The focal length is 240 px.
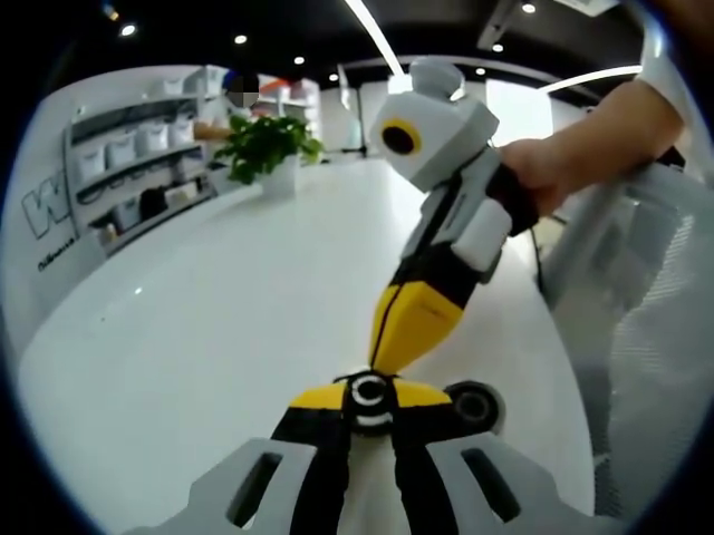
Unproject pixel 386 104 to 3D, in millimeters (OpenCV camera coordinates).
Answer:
(14, -107, 121)

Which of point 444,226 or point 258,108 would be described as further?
point 258,108

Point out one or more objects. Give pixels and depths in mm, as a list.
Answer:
- small metal wheel [368,389]: 121 mm

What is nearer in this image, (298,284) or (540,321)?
(540,321)

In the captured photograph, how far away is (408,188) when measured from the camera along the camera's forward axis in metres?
0.632

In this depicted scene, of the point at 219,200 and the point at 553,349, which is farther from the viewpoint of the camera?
the point at 219,200

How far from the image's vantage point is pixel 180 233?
53.3 centimetres

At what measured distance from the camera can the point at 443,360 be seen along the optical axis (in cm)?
15.4

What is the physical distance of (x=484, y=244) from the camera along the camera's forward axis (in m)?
0.094

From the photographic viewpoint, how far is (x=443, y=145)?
119mm

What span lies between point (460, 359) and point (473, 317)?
49 mm

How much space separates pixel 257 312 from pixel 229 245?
0.239 meters

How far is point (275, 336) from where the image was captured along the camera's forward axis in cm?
18.7

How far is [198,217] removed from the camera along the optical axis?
66.7cm

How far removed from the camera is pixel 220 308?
0.224 meters

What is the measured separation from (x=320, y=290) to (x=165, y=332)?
0.619ft

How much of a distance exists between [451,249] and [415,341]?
4.4cm

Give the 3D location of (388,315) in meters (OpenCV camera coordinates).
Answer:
(0.012, 0.020, 0.112)
